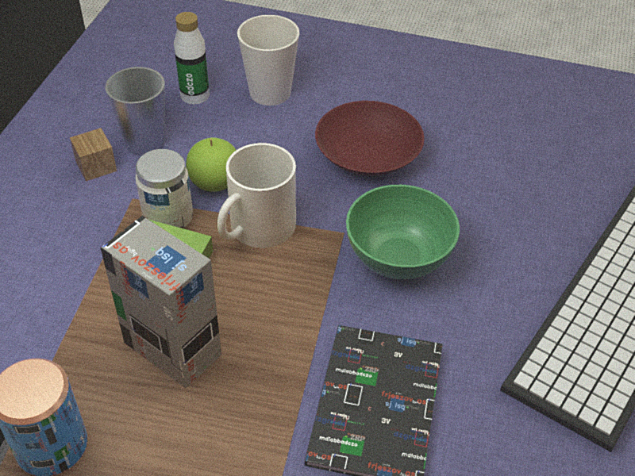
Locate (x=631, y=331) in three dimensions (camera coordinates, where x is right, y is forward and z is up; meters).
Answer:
(0.360, 1.008, -0.107)

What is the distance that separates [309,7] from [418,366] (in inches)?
75.23

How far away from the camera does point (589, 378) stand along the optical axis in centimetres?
96.4

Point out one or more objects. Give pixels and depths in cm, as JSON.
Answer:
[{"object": "bowl", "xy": [369, 137], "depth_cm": 124.8}, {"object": "jar", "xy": [164, 188], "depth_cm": 106.3}, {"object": "cube", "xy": [93, 154], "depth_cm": 116.0}, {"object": "book", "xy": [375, 405], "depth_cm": 94.3}]

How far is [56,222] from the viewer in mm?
1133

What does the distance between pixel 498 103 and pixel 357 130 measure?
22.4 cm

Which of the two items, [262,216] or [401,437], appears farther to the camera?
[262,216]

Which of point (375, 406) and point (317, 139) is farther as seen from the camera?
point (317, 139)

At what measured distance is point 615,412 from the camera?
36.82 inches

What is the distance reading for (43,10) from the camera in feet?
4.85

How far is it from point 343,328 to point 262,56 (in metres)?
0.43

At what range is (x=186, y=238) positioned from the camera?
107.8cm

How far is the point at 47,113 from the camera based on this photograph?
4.197 ft

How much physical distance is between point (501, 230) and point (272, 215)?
11.82 inches

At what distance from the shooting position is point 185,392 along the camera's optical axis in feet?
3.16

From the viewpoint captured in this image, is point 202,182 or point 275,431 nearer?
point 275,431

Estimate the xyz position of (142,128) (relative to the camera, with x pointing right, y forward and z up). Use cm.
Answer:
(-23.4, 117.7, 14.6)

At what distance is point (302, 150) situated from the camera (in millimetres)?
1233
